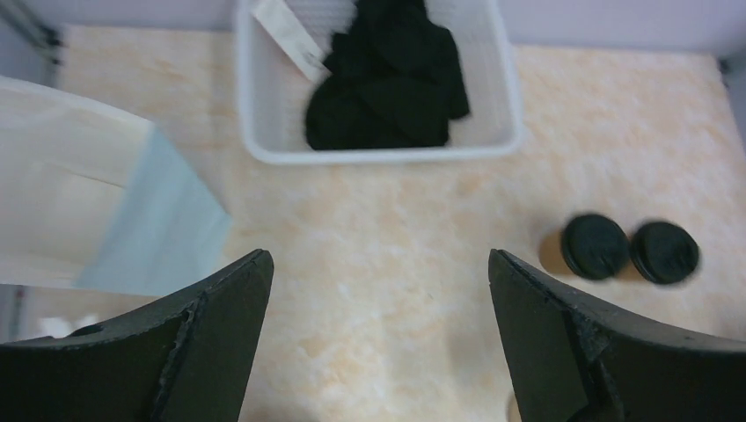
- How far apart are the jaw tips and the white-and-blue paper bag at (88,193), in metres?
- Approximately 0.203 m
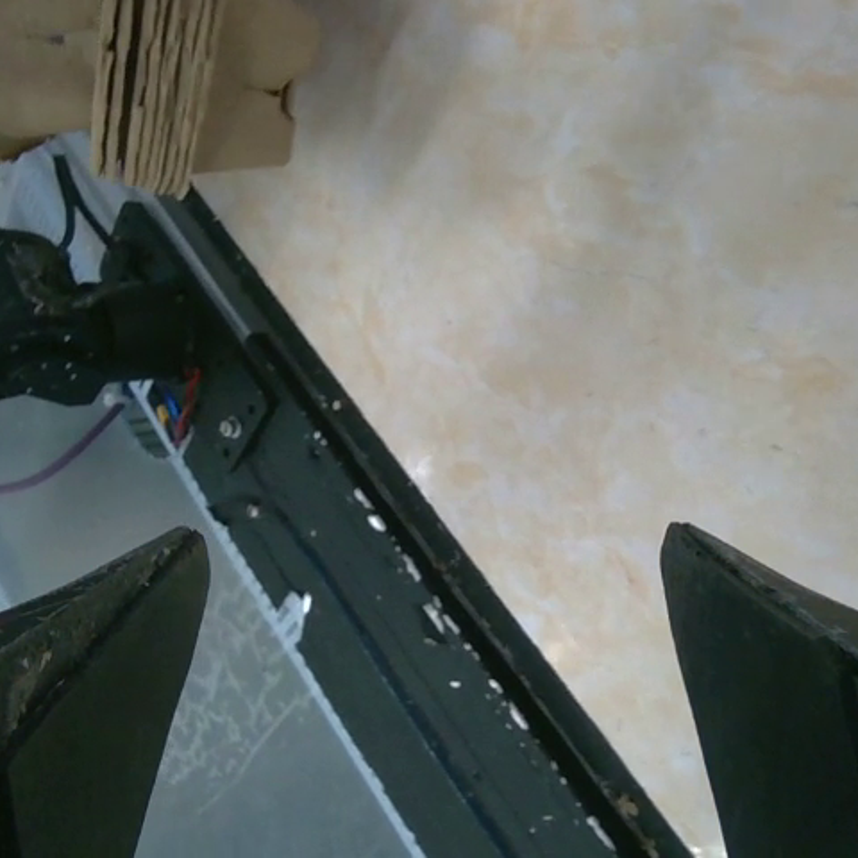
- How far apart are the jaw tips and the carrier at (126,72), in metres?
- Approximately 0.233 m
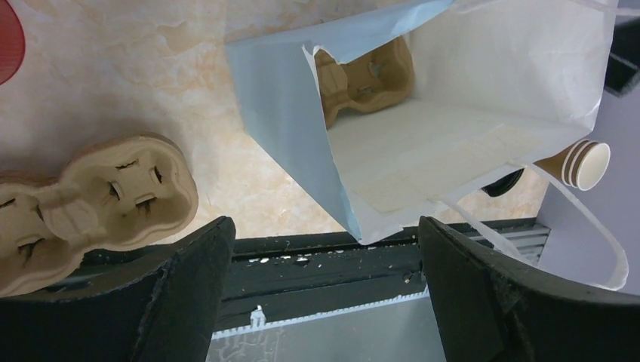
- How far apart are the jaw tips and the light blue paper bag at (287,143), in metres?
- Approximately 0.107 m
